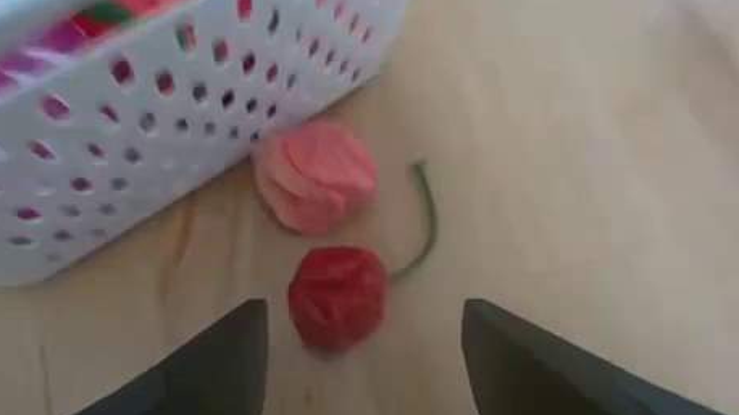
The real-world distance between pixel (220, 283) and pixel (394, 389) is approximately 5.1 centimetres.
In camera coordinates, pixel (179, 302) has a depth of 12.8 centimetres.
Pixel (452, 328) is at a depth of 13.4 centimetres.
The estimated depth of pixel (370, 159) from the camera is 13.7 centimetres.
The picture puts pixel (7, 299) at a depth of 12.2 centimetres.
